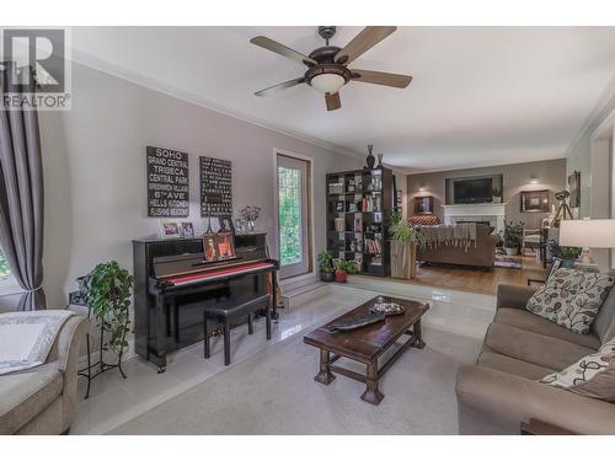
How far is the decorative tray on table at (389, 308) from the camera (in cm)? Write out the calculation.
Endpoints: (370, 308), (404, 309)
Actual size ≈ 30.4 cm
Size in pixels = sqrt((404 - 370)^2 + (309 - 308)^2) = 34 px
Focal length ≈ 280 px
Depth = focal length * actual size / size in pixels = 280 * 30.4 / 34 = 250.4 cm
